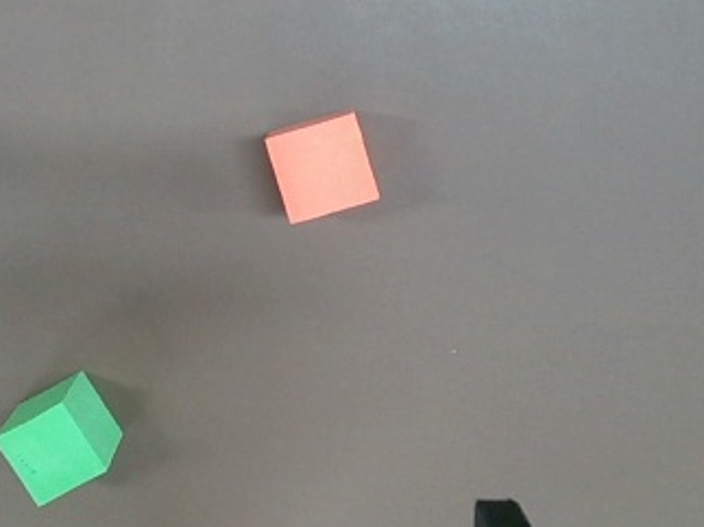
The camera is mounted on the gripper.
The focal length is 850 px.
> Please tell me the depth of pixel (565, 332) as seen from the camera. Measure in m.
In this image, the depth of pixel (565, 332) is roughly 0.656m.
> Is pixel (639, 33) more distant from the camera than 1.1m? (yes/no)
no
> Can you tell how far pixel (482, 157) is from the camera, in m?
The scene depth at pixel (482, 157) is 0.618m.
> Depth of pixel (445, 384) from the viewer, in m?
In camera coordinates, pixel (445, 384) has a depth of 0.662m.
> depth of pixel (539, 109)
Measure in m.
The z-distance from the camera to pixel (539, 109) is 0.612m.
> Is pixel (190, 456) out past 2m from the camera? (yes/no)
no
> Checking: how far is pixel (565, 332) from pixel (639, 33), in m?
The Euclidean distance from pixel (565, 332) to pixel (639, 33) measures 0.224m.
